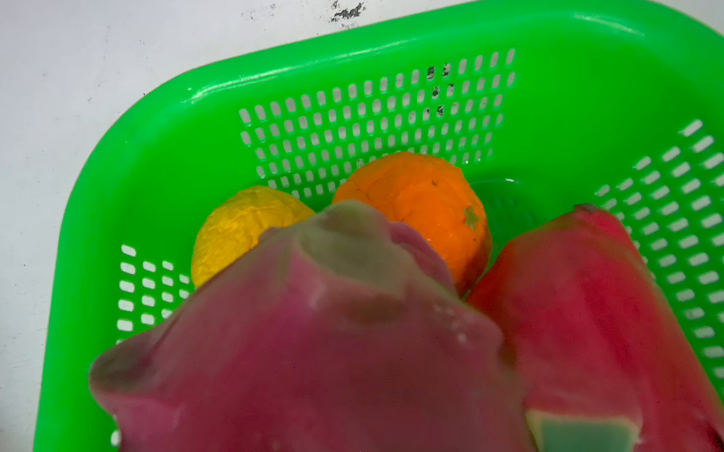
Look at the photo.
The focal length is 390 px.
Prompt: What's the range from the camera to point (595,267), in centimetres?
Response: approximately 13.7 centimetres

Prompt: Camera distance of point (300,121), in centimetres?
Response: approximately 18.1 centimetres

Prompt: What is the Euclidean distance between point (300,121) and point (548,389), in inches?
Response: approximately 5.4 inches

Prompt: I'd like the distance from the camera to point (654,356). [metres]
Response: approximately 0.122 metres

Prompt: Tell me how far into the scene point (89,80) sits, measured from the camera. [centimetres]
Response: approximately 29.1 centimetres

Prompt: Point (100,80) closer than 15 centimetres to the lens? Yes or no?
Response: no

